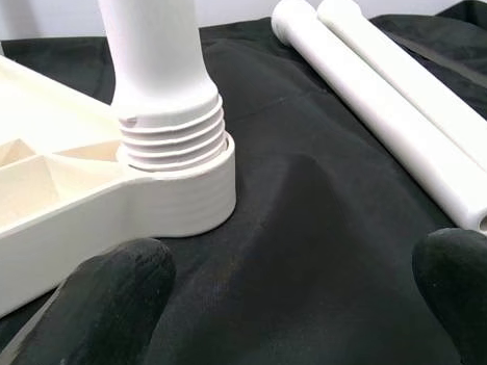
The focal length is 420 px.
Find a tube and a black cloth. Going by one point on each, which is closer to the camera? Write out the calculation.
Tube: at (455, 182), depth ≈ 20.0 cm
Black cloth: at (300, 347), depth ≈ 15.1 cm
Depths: 15.1 < 20.0
Closer: black cloth
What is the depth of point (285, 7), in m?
0.417
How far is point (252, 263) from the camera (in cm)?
18.4
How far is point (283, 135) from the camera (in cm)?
27.3
